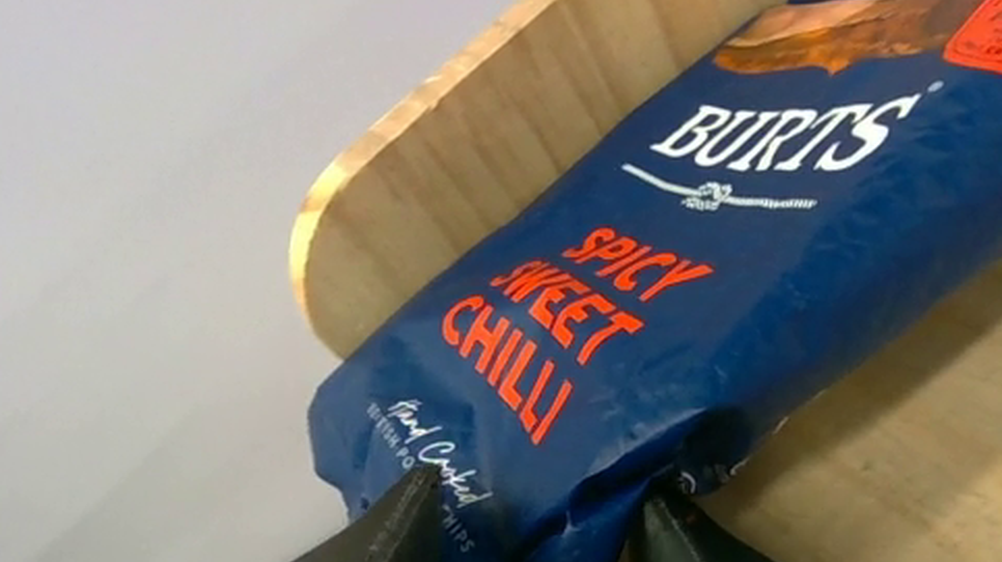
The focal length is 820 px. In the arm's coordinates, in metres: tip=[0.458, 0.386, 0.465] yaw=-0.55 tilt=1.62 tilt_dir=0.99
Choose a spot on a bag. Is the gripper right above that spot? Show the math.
Bag: at (903, 119)
Going straight down, the gripper lands at: (531, 483)
Offset right in the image ≈ 0.081 m
Offset up in the image ≈ 0.040 m
Image right, in the arm's axes = (cos(yaw), sin(yaw)) = (cos(-0.55), sin(-0.55)) = (0.853, -0.523)
Image up, in the arm's axes = (-sin(yaw), cos(yaw)) = (0.523, 0.853)
Move = offset right * image right + offset up * image up = 0.081 * (0.853, -0.523) + 0.040 * (0.523, 0.853) = (0.090, -0.008) m
Target = tip + move = (0.458, 0.386) + (0.090, -0.008) = (0.548, 0.378) m
Length of the move = sqrt(0.090^2 + (-0.008)^2) = 0.090 m
Lined up (within 0.02 m)? 0.090 >= 0.02, so no
